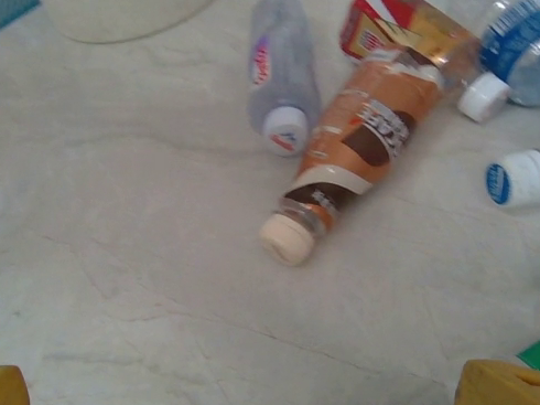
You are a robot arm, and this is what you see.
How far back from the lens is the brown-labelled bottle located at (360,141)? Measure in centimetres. 27.0 cm
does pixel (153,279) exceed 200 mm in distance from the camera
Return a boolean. True
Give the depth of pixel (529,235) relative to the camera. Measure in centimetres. 27.2 cm
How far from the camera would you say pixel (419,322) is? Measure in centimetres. 24.4 cm
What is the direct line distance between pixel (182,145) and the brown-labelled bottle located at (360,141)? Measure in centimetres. 15.8 cm
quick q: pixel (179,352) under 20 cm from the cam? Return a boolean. False
